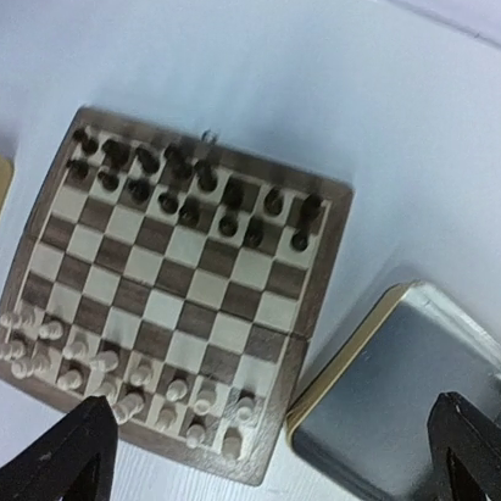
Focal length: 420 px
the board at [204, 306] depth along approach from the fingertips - 21.6 centimetres
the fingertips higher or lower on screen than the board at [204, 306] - lower
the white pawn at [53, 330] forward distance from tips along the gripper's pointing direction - 19.0 centimetres
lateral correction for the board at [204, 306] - left
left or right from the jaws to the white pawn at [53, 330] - left
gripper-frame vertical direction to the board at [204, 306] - down
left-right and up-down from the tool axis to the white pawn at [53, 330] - left by 19.8 centimetres and down by 15.8 centimetres
